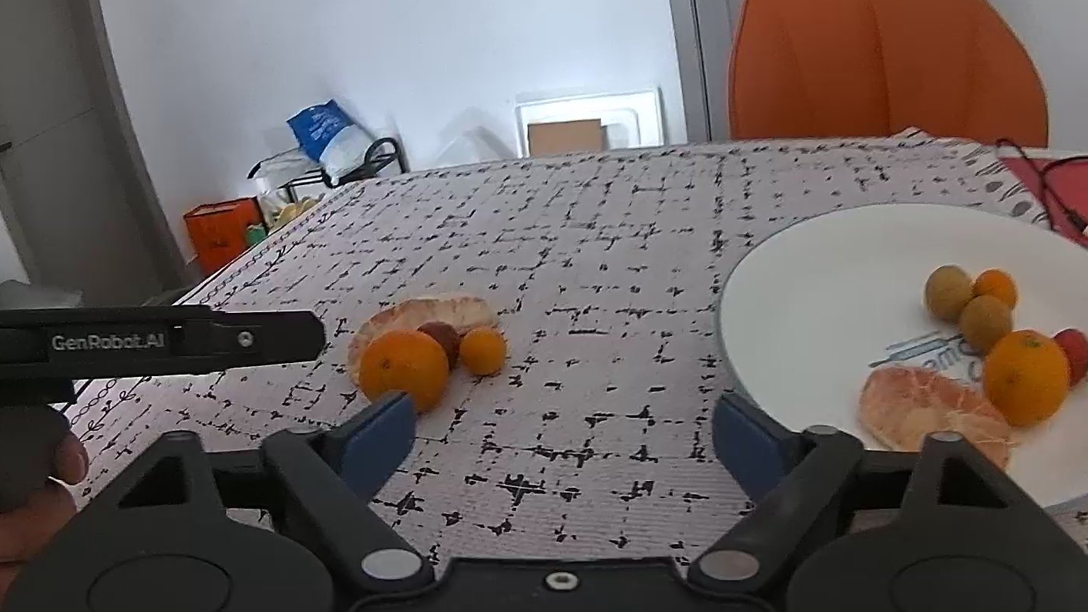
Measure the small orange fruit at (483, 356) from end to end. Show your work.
Real size: about 2.4 cm
Edge pixels: (483, 327), (483, 375)
Apparent size = 375 - 327 = 48 px
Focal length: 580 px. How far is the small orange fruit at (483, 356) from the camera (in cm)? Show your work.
Depth = focal length * real size / apparent size = 580 * 2.4 / 48 = 29.0 cm
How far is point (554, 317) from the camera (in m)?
0.313
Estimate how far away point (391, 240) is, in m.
0.455
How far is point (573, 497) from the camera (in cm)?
20.3
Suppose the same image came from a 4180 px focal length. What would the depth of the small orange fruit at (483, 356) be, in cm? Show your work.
Depth = focal length * real size / apparent size = 4180 * 2.4 / 48 = 209.0 cm
